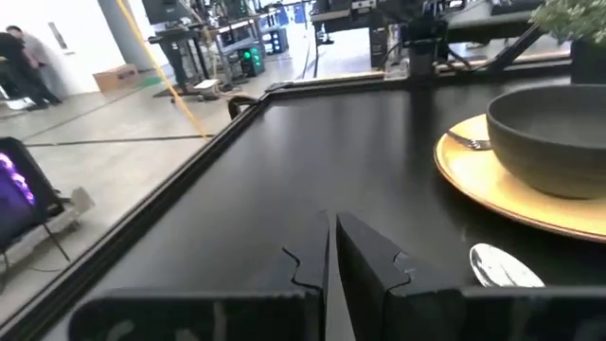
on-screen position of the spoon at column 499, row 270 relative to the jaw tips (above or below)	Below
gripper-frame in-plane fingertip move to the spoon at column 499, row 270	Right by 0.136 meters, then down by 0.092 meters
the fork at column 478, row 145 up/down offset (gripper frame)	Down by 0.041 meters
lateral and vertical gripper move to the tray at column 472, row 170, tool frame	Right by 0.175 meters, then down by 0.057 meters
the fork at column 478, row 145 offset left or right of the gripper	Right by 0.204 meters
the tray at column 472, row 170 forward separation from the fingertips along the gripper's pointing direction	0.226 meters
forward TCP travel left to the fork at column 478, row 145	0.272 meters
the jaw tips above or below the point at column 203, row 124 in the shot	Below
